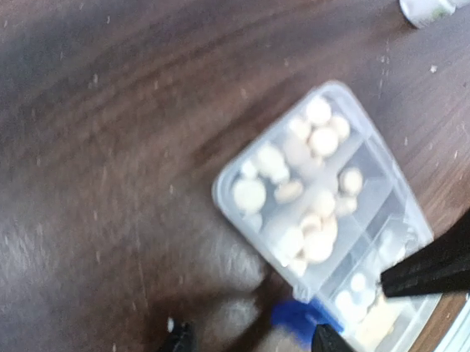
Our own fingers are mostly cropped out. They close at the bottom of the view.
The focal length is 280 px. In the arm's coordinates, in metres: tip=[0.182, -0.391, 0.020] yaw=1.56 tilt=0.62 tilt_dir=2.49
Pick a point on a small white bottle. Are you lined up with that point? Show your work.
Small white bottle: at (425, 2)
Going straight down, the gripper lands at: (244, 327)
Gap right in the image ≈ 0.116 m
Gap up in the image ≈ 0.183 m
Image right, in the arm's axes = (cos(yaw), sin(yaw)) = (cos(1.56), sin(1.56)) = (0.011, 1.000)
Image up, in the arm's axes = (-sin(yaw), cos(yaw)) = (-1.000, 0.011)
Move = gap right · image right + gap up · image up = 0.116 · (0.011, 1.000) + 0.183 · (-1.000, 0.011) = (-0.182, 0.118) m
New position = tip + move = (0.182, -0.391) + (-0.182, 0.118) = (0.000, -0.273) m
Length of the move = √((-0.182)² + 0.118²) = 0.217 m
Lined up (within 0.02 m)? 0.217 ≥ 0.02, so no
